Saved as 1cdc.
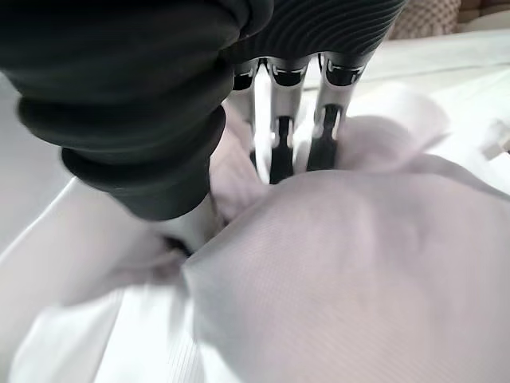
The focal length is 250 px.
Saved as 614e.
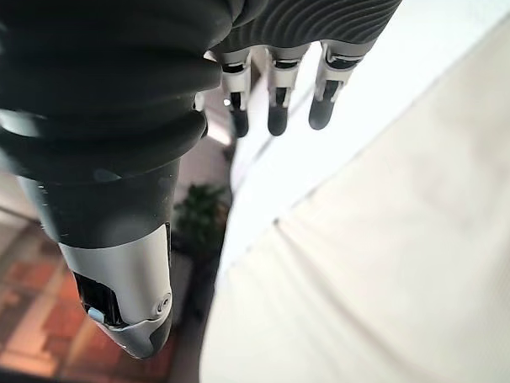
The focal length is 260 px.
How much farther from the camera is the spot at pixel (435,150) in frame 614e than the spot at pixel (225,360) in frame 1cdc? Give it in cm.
29.3
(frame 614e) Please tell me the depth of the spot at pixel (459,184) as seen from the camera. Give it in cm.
32.5
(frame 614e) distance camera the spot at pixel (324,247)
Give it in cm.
46.6
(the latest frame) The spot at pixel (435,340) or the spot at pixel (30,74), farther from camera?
spot at pixel (435,340)
